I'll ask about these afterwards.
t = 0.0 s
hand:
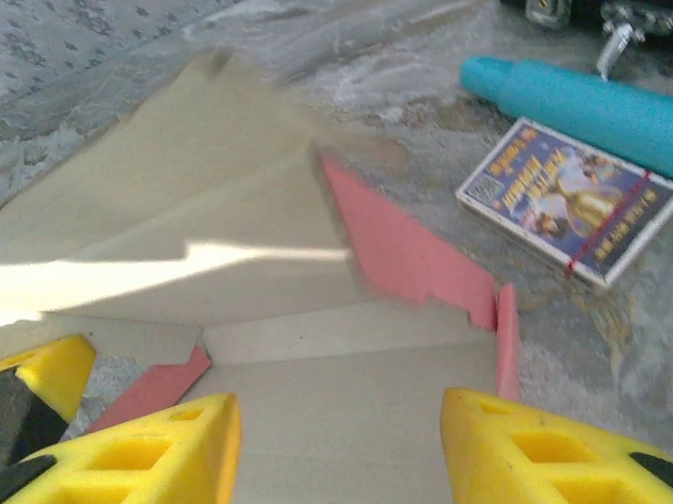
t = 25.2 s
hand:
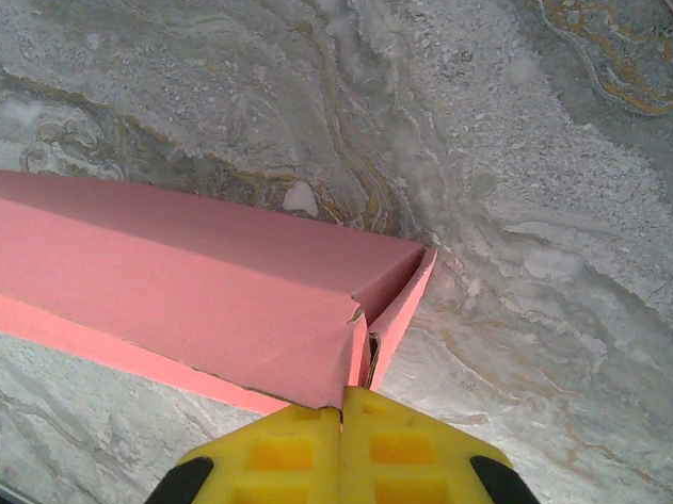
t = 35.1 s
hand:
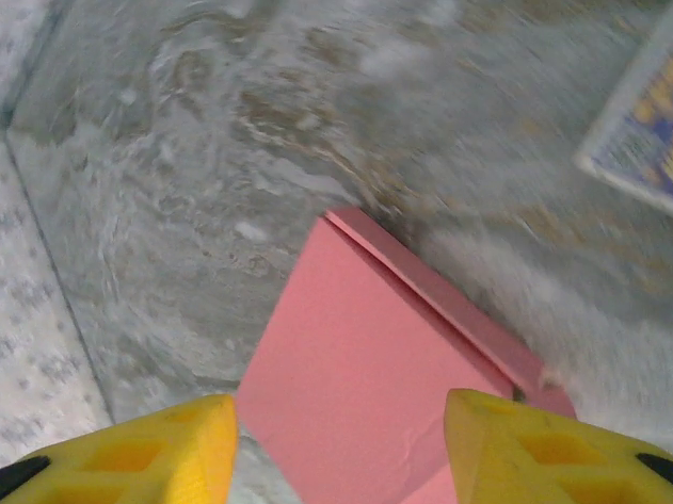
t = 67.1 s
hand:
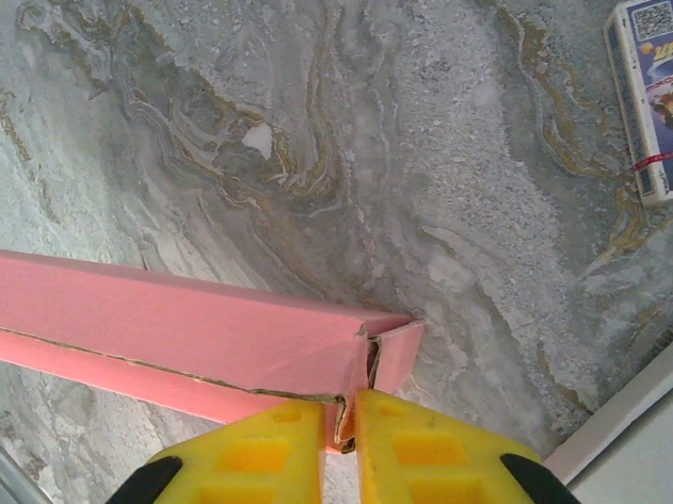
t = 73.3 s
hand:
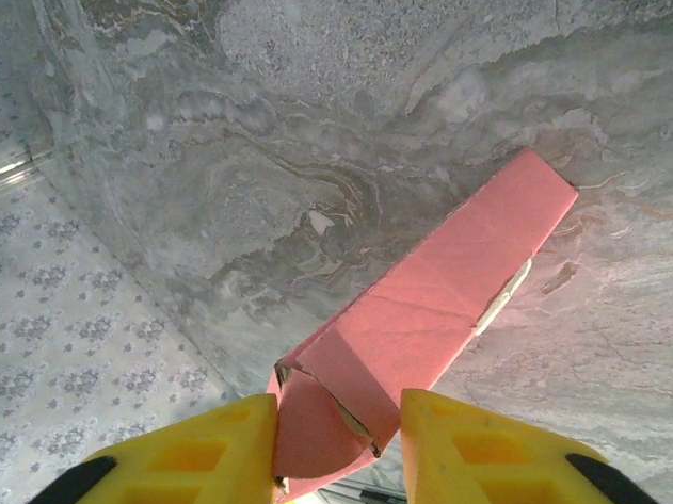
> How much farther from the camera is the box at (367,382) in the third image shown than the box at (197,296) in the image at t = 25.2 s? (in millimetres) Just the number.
119
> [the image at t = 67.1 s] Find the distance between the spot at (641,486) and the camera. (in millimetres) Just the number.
163
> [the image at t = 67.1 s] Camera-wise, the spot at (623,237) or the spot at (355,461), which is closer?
spot at (623,237)
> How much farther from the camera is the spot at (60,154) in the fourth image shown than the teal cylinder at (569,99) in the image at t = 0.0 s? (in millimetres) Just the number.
77
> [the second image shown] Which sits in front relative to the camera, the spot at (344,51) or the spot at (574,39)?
spot at (574,39)
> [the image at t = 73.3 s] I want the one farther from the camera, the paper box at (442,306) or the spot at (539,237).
spot at (539,237)
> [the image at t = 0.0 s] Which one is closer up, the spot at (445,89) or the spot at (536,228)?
spot at (536,228)
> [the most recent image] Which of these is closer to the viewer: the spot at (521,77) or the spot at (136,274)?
spot at (521,77)
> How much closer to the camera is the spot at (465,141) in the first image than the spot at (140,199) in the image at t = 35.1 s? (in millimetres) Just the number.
132
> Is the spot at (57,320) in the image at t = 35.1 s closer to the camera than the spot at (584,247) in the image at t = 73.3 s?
no
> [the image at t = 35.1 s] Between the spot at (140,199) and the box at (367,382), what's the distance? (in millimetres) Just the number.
291
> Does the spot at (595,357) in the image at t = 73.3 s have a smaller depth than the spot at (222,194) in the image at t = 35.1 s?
yes
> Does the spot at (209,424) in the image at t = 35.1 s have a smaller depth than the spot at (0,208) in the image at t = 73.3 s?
yes
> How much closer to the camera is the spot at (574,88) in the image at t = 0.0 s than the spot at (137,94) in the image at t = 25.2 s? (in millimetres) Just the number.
50
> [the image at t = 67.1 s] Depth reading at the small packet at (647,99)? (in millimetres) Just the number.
176
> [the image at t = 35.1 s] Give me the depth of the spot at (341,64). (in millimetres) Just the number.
226
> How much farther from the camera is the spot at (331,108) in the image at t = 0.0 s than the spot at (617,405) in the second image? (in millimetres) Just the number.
123
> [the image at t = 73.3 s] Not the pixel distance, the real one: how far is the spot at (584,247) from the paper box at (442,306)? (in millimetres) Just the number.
95
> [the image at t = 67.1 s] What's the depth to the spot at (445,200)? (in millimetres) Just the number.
217
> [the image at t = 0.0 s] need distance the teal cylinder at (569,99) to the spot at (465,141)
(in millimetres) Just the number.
63
